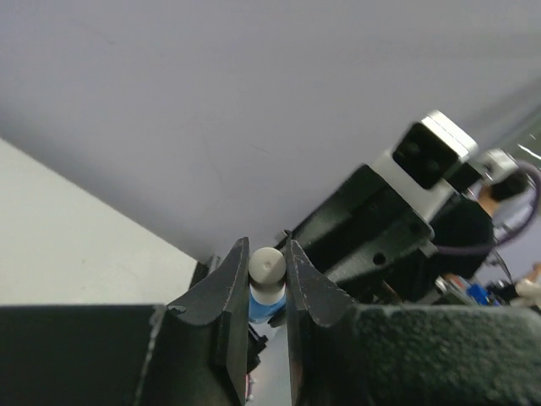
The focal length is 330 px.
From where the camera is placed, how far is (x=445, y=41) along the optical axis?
594mm

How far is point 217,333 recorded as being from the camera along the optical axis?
1.93 inches

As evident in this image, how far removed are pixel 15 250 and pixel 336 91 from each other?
63.0 centimetres

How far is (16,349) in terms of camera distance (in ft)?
0.104

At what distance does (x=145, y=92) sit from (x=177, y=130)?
9.4 centimetres

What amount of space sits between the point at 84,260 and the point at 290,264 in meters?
0.609

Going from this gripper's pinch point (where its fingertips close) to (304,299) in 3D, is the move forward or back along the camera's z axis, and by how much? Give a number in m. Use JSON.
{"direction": "back", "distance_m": 0.067}

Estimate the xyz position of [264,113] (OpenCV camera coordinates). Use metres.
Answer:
(-0.017, -0.192, 0.674)

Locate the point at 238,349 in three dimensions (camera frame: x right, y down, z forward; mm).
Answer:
(-8, 34, 81)

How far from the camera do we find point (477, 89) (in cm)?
63.3

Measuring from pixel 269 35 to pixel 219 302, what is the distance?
0.622m

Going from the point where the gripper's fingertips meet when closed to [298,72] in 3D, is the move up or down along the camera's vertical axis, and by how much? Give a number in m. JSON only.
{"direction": "up", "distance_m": 0.276}

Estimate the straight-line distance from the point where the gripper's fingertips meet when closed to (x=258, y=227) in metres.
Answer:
0.662

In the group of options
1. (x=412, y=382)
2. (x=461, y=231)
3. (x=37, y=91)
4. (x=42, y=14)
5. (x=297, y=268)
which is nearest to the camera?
(x=412, y=382)

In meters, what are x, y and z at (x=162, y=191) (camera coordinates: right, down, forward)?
(-0.256, -0.039, 0.771)

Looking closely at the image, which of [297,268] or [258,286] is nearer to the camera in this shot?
[297,268]

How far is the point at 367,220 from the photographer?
24.5 cm

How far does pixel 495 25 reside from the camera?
580mm

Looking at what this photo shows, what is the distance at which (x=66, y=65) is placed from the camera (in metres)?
0.643

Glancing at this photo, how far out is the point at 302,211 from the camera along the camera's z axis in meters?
0.782

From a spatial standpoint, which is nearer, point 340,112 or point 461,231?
point 340,112

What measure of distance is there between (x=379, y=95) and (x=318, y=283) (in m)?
0.633

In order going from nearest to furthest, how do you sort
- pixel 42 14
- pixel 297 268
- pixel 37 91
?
1. pixel 297 268
2. pixel 42 14
3. pixel 37 91

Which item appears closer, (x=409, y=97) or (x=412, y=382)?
(x=412, y=382)

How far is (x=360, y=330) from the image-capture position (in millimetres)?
33

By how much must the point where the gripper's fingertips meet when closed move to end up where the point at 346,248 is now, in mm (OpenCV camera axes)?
(56, 13, 97)

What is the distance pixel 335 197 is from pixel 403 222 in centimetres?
5.0
